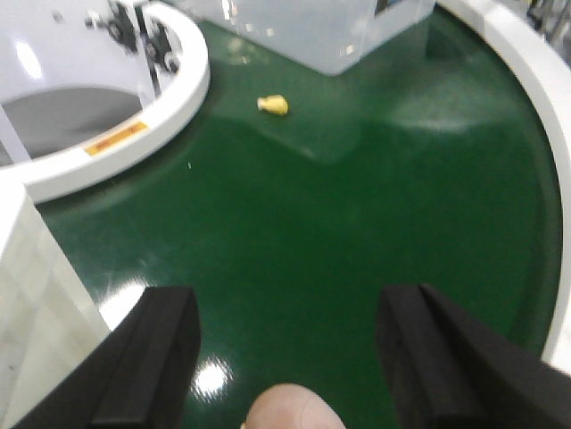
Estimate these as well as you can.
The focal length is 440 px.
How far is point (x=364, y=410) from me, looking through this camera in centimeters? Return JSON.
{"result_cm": 38.3}
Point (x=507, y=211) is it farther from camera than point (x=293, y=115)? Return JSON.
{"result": false}
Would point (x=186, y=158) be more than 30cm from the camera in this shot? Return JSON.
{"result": true}
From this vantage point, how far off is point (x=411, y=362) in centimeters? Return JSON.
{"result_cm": 9.2}
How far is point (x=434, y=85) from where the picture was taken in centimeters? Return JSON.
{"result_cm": 73.6}
